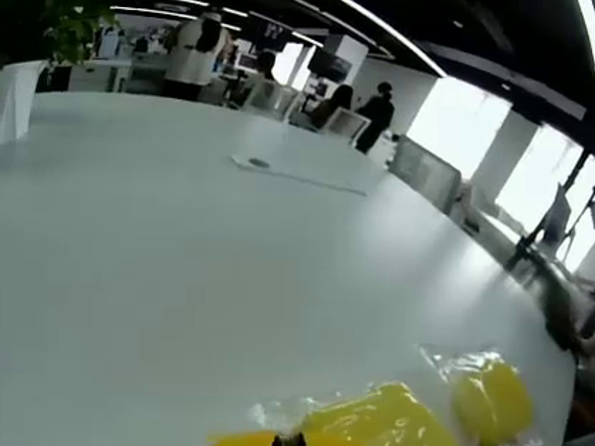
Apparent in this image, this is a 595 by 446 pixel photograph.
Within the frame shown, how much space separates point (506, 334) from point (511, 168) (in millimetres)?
4753

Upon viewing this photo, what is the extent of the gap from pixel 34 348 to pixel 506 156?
5296 mm

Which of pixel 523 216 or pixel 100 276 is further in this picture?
pixel 523 216

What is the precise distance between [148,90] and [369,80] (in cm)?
497.8

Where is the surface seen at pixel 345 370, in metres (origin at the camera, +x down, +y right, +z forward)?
(0.099, 0.034, 0.185)

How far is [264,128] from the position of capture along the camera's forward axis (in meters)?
0.832

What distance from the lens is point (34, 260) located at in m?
0.152

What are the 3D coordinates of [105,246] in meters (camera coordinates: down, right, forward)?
(0.011, -0.146, 0.197)

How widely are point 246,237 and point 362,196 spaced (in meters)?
0.363

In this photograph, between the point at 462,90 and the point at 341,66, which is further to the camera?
the point at 462,90

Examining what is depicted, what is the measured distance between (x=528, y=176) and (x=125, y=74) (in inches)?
209.68

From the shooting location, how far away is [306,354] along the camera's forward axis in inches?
7.29

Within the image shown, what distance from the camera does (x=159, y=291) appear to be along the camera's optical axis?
18.1cm

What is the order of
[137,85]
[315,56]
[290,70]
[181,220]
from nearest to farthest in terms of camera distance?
[181,220] → [137,85] → [315,56] → [290,70]

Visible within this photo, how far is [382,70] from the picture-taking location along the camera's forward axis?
5824 mm

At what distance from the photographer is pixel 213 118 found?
2.400 ft

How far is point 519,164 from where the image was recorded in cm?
373.7

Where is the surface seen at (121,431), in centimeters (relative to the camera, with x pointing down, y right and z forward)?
(8.9, -8.2, 9.5)

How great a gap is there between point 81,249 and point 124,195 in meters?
0.098

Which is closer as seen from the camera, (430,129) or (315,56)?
(315,56)

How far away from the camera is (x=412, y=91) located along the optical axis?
529.6 centimetres

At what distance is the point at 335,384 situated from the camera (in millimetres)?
171

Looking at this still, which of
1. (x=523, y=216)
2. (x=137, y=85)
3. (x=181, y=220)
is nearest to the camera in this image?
(x=181, y=220)
